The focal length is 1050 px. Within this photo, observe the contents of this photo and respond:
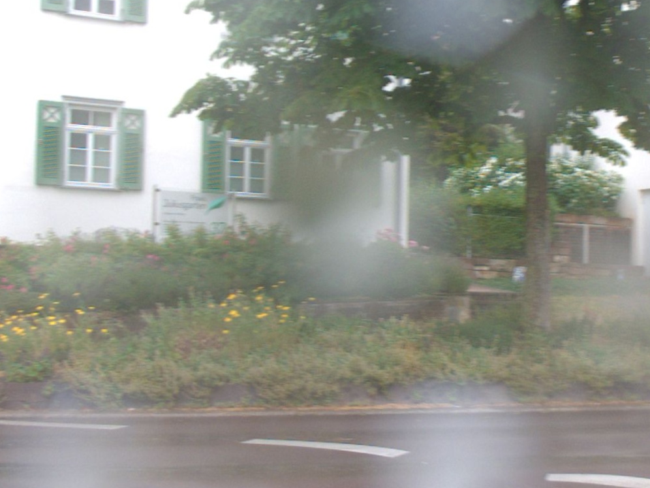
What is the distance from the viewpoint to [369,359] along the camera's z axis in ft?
37.5

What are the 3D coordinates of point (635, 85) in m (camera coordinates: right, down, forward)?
(3.68, -1.79, 12.21)

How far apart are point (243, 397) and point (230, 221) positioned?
7.28m

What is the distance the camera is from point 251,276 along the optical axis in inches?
622

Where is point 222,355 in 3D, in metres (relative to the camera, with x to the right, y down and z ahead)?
(-1.11, 1.16, 11.81)

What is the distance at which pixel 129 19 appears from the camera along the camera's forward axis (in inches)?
706

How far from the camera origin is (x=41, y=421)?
1082 cm

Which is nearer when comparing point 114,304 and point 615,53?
point 615,53

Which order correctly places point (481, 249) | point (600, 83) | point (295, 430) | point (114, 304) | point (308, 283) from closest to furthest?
1. point (295, 430)
2. point (600, 83)
3. point (114, 304)
4. point (308, 283)
5. point (481, 249)

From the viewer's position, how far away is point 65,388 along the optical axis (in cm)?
1136

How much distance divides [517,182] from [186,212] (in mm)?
10263

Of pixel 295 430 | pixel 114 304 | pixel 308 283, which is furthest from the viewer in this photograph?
pixel 308 283

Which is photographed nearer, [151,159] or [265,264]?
[265,264]

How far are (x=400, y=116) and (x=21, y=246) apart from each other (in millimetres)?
6521

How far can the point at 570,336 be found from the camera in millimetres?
12156

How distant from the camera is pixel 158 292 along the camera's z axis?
15058mm

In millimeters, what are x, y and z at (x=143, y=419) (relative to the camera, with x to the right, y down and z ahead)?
(-1783, 1656, 10787)

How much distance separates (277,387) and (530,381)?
2.65 m

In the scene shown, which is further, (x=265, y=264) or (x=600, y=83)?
(x=265, y=264)

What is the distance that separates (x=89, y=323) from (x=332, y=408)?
530 cm

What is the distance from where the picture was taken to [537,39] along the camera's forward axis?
12.6 meters

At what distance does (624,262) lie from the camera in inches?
1027

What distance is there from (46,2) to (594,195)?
13.9 metres
